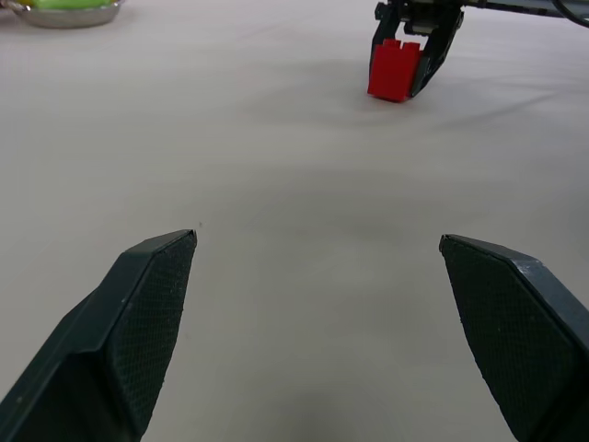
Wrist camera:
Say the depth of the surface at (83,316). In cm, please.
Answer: 6.1cm
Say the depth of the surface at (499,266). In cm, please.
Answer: 7.5cm
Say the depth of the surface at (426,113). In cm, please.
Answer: 28.1cm
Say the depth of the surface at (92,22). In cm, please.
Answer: 47.7cm
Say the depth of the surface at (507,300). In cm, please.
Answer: 7.2cm
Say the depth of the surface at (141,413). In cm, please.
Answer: 6.7cm
